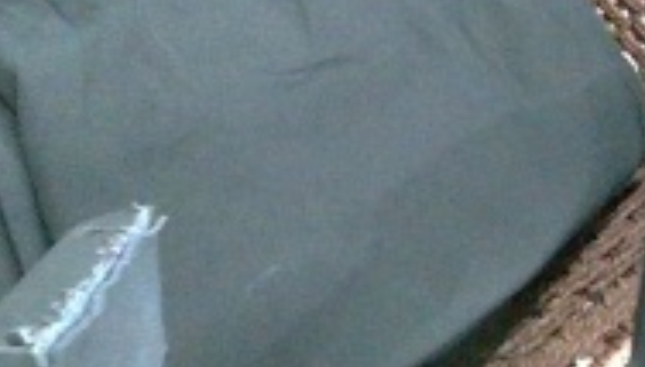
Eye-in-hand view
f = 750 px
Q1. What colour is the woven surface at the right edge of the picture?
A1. The woven surface is brown.

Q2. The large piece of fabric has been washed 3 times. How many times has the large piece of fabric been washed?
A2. It has been washed 3 times.

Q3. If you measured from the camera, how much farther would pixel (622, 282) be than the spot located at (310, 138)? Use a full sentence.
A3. The offset in depth of pixel (622, 282) relative to the spot located at (310, 138) is 59 millimeters.

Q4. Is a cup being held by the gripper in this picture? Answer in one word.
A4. No

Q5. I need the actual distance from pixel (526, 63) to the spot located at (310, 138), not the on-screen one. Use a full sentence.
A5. Pixel (526, 63) and the spot located at (310, 138) are 102 millimeters apart.

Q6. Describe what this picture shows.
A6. A large piece of dark grey-green fabric with a few creases lies over a brown woven surface, with a pale frayed edge at the lower left.

